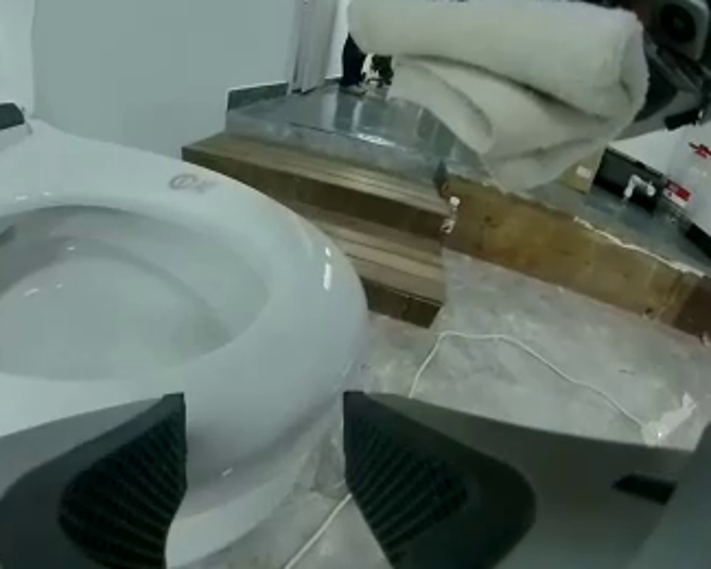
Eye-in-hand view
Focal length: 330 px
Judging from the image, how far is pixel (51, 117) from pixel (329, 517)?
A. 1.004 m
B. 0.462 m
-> A.
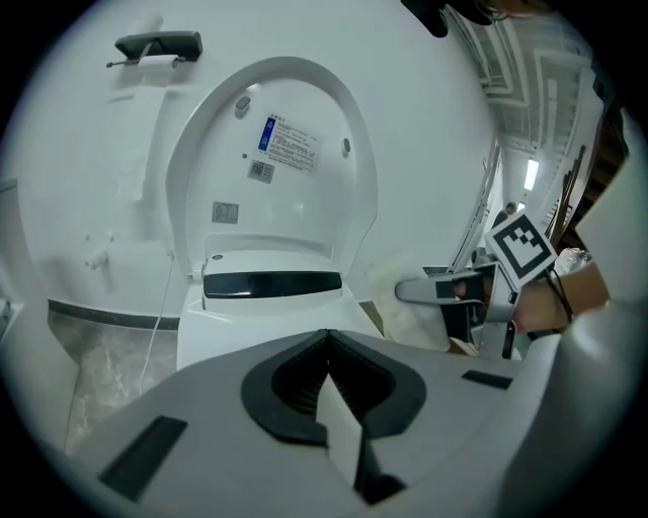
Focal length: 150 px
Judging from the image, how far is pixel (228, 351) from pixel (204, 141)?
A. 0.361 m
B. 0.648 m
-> A.
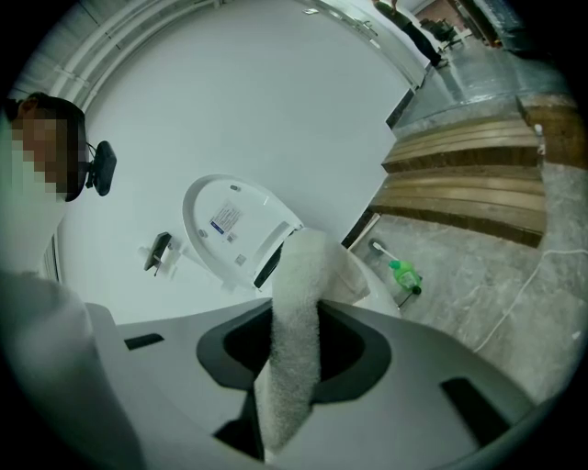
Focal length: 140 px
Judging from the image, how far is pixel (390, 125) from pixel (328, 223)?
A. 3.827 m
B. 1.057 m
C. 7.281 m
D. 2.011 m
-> B.
